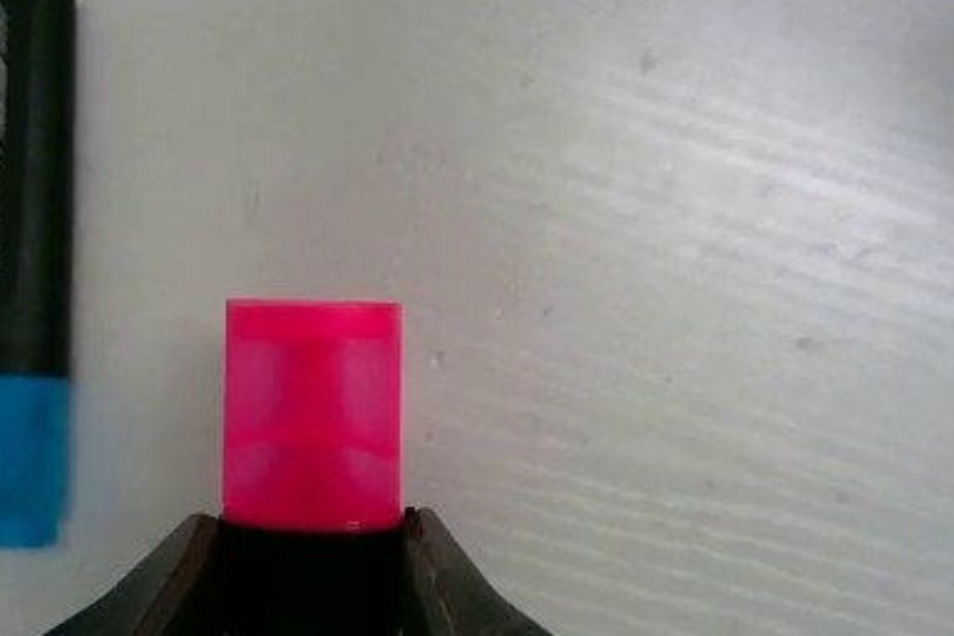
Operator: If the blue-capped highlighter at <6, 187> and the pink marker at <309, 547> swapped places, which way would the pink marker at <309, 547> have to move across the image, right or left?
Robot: Left
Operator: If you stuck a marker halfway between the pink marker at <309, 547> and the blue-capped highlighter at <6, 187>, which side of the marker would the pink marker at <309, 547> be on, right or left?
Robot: Right
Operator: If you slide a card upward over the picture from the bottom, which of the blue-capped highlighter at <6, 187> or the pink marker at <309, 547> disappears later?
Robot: The blue-capped highlighter
